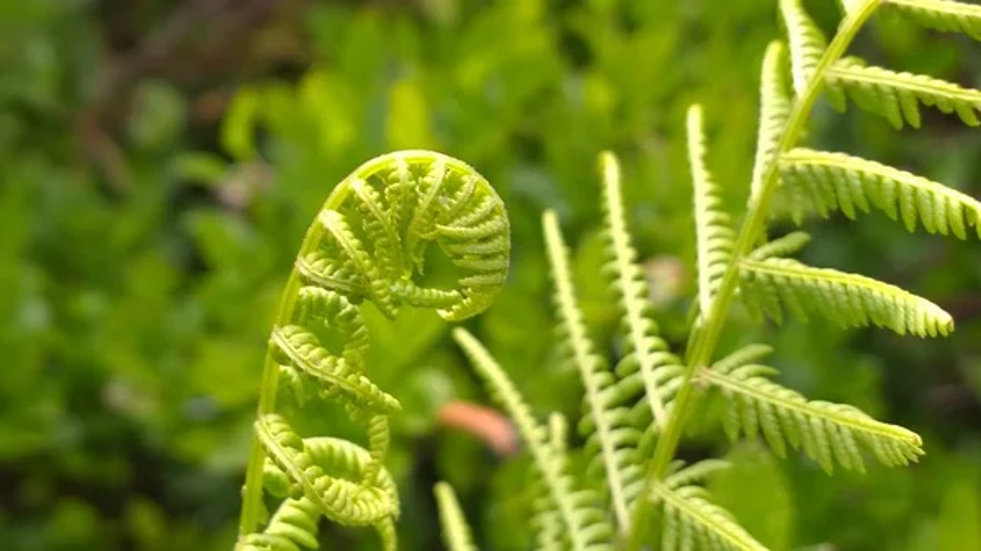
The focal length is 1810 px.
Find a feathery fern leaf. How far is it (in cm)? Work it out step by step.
Position in the image: (595, 385)
Opposite edges: (546, 211), (628, 528)
Apparent span = sqrt((628 - 546)**2 + (528 - 211)**2) = 327 px
Actual span ~ 8.1 cm
Depth = focal length * actual span / apparent span = 1810 * 8.1 / 327 = 44.8 cm
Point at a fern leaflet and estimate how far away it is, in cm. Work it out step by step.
Position in the image: (801, 417)
Opposite edges: (700, 375), (914, 460)
Apparent span = sqrt((914 - 700)**2 + (460 - 375)**2) = 230 px
Actual span ~ 4.9 cm
Depth = focal length * actual span / apparent span = 1810 * 4.9 / 230 = 38.6 cm
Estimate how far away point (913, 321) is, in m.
0.364
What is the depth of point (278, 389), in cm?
37.1
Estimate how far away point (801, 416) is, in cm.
38.1
